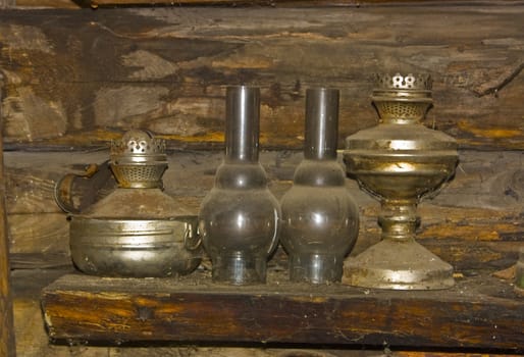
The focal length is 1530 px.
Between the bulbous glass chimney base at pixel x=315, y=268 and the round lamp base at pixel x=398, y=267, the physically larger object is the round lamp base.
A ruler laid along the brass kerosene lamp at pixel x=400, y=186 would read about 0.2 m.
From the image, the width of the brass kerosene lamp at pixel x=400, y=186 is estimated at 0.1 m.
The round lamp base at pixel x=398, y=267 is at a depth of 1.6 m.
